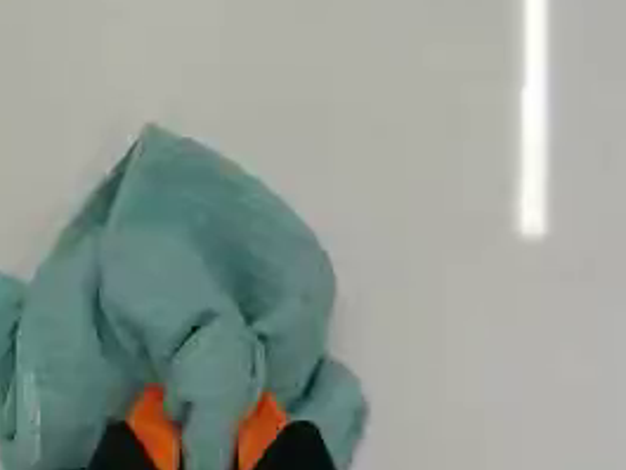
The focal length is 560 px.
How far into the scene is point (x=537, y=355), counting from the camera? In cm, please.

That's 24.6cm.

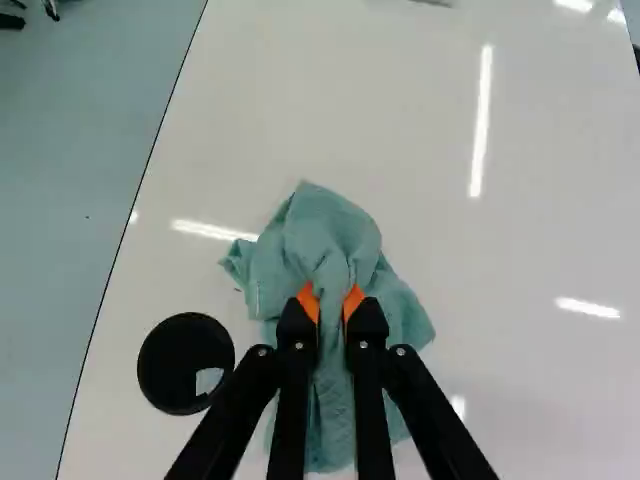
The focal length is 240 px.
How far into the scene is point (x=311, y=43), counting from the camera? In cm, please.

That's 29.7cm.

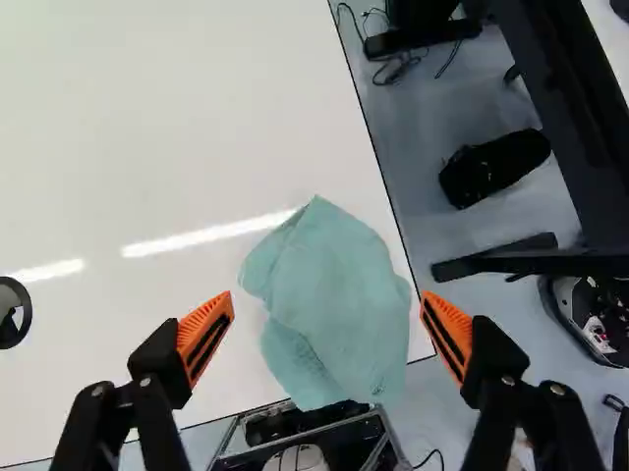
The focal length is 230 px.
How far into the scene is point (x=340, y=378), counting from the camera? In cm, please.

That's 23.4cm.

